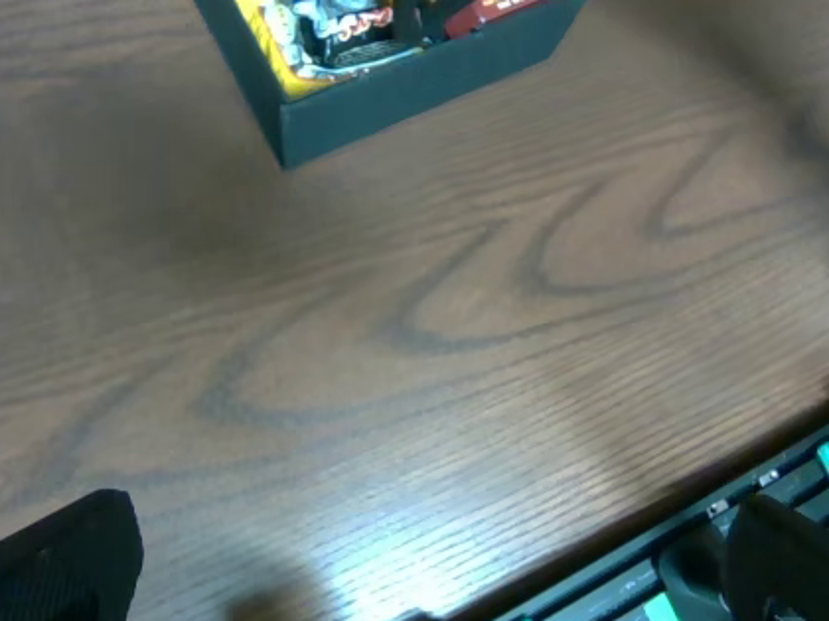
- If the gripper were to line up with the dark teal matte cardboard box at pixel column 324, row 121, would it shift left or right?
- left
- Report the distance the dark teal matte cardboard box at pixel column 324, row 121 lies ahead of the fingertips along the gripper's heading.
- 30.0 cm
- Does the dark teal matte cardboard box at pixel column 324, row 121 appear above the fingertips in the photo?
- yes
